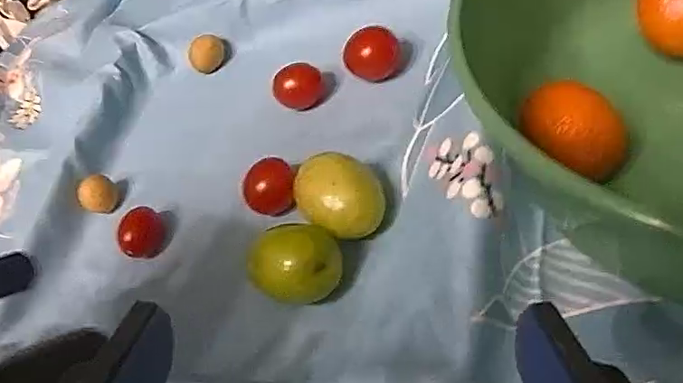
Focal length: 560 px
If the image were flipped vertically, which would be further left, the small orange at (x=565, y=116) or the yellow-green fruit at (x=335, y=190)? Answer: The yellow-green fruit.
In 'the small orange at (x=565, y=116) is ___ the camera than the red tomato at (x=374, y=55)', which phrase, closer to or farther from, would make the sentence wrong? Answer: Farther from.
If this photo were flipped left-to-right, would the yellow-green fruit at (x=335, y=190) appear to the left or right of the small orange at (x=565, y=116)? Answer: Right.
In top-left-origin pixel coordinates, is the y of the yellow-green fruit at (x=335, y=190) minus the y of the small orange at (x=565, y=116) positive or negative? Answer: Positive.
